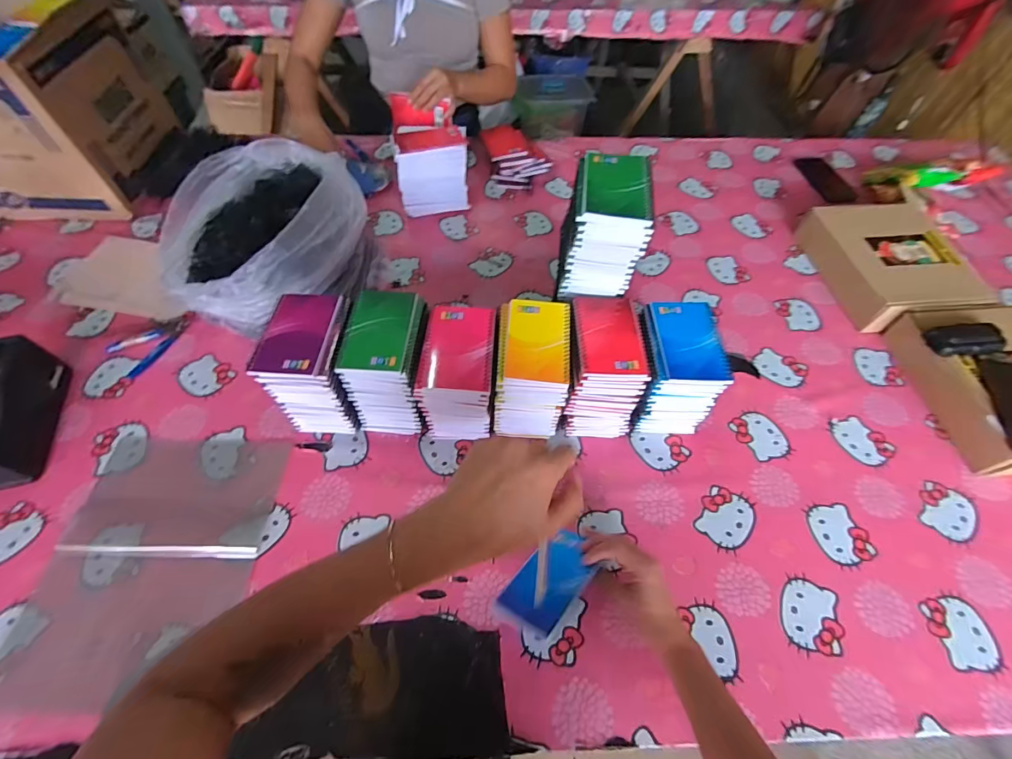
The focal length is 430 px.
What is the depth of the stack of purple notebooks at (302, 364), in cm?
61.8
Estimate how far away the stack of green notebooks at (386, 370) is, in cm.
61.8
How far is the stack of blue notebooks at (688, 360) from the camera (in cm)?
62.5
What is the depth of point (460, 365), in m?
0.57
